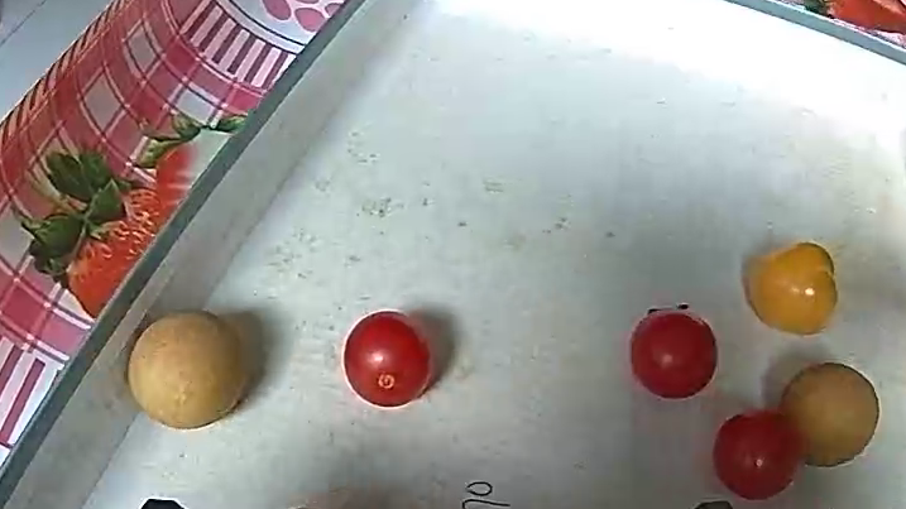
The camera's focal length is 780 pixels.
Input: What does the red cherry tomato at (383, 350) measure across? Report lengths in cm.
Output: 1.9 centimeters
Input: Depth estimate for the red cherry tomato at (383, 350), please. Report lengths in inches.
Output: 6.6 inches
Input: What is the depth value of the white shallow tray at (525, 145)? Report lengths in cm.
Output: 24.2 centimeters
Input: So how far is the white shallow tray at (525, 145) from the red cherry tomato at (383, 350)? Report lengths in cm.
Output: 10.3 centimeters
